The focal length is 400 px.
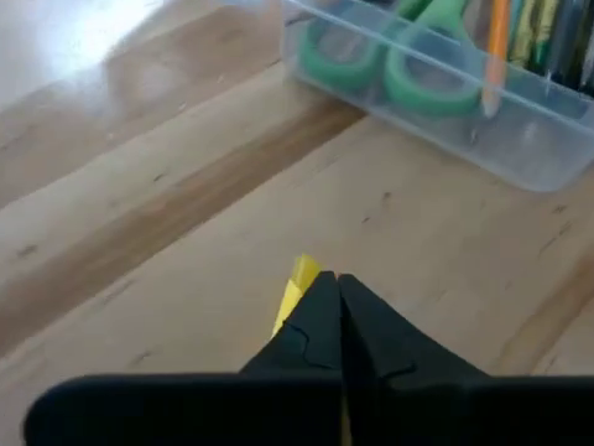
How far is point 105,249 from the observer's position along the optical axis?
0.377 feet

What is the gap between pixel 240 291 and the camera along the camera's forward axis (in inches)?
4.37

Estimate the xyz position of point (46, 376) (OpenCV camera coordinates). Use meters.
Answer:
(-0.062, 0.038, 0.099)

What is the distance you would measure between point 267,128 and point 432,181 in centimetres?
5.9

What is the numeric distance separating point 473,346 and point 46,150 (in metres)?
0.143

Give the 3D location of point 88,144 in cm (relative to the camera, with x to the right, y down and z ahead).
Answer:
(-6.8, -2.6, 13.2)

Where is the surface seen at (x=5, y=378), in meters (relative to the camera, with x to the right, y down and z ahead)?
(-0.072, 0.038, 0.099)

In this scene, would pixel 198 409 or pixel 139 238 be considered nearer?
pixel 198 409

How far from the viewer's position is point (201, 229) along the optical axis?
0.119 metres

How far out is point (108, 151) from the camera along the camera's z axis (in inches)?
5.16

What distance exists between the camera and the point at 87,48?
0.504ft

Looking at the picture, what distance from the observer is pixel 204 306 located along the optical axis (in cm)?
10.8

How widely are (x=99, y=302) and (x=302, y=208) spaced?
2.48 inches

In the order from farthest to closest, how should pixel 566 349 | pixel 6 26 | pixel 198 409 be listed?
pixel 6 26 → pixel 566 349 → pixel 198 409

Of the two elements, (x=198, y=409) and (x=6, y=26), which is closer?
(x=198, y=409)

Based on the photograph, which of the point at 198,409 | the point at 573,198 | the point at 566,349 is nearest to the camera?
the point at 198,409

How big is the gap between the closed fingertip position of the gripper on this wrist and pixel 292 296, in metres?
0.014

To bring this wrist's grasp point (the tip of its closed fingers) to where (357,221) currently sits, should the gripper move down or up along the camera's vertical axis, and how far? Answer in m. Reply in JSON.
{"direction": "up", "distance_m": 0.021}

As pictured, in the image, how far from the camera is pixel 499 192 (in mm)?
130

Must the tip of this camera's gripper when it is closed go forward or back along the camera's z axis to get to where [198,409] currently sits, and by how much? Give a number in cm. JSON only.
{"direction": "back", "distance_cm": 7.5}

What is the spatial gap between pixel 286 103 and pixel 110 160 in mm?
62

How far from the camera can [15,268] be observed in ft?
0.367

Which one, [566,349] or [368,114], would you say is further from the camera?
[368,114]

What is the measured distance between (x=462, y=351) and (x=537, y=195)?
0.060 metres

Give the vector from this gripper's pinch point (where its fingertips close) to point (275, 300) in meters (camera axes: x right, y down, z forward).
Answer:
(-0.018, 0.001, 0.002)

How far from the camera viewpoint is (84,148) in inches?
5.18

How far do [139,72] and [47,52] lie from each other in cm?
3.8
